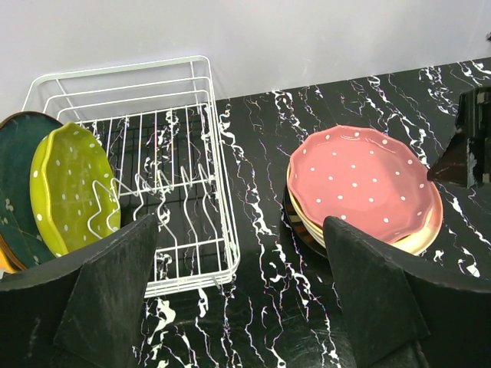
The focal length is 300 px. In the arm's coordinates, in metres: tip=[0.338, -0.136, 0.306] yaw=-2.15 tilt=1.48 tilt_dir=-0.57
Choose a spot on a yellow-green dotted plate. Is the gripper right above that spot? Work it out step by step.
Yellow-green dotted plate: pixel (70, 161)
Where the gripper would land: (250, 332)
Offset right in the picture ≈ -0.230 m
Offset up in the picture ≈ 0.174 m
Picture right, in the arm's axes = (cos(yaw), sin(yaw)) = (cos(-2.15), sin(-2.15)) = (-0.547, -0.837)
Picture up, in the arm's axes = (-sin(yaw), cos(yaw)) = (0.837, -0.547)
Move = offset right × picture right + offset up × picture up = -0.230 × (-0.547, -0.837) + 0.174 × (0.837, -0.547) = (0.271, 0.097) m
Target = tip + move = (0.338, -0.136) + (0.271, 0.097) = (0.609, -0.039) m
Distance to move = √(0.271² + 0.097²) = 0.288 m
Lined up (within 0.02 m)? 0.288 ≥ 0.02, so no
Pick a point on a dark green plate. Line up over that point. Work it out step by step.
Dark green plate: pixel (23, 129)
Where the gripper would land: (250, 332)
Offset right in the picture ≈ -0.260 m
Offset up in the picture ≈ 0.178 m
Picture right, in the arm's axes = (cos(yaw), sin(yaw)) = (cos(-2.15), sin(-2.15)) = (-0.547, -0.837)
Picture up, in the arm's axes = (-sin(yaw), cos(yaw)) = (0.837, -0.547)
Move = offset right × picture right + offset up × picture up = -0.260 × (-0.547, -0.837) + 0.178 × (0.837, -0.547) = (0.291, 0.120) m
Target = tip + move = (0.338, -0.136) + (0.291, 0.120) = (0.629, -0.016) m
Distance to move = √(0.291² + 0.120²) = 0.315 m
Lined up to begin with (within 0.02 m)? 0.315 ≥ 0.02, so no
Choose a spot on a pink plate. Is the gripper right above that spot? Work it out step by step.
Pink plate: pixel (354, 174)
Where the gripper would land: (250, 332)
Offset right in the picture ≈ 0.150 m
Offset up in the picture ≈ 0.196 m
Picture right, in the arm's axes = (cos(yaw), sin(yaw)) = (cos(-2.15), sin(-2.15)) = (-0.547, -0.837)
Picture up, in the arm's axes = (-sin(yaw), cos(yaw)) = (0.837, -0.547)
Move = offset right × picture right + offset up × picture up = 0.150 × (-0.547, -0.837) + 0.196 × (0.837, -0.547) = (0.082, -0.233) m
Target = tip + move = (0.338, -0.136) + (0.082, -0.233) = (0.420, -0.369) m
Distance to move = √(0.082² + (-0.233)²) = 0.247 m
Lined up (within 0.02 m)? 0.247 ≥ 0.02, so no
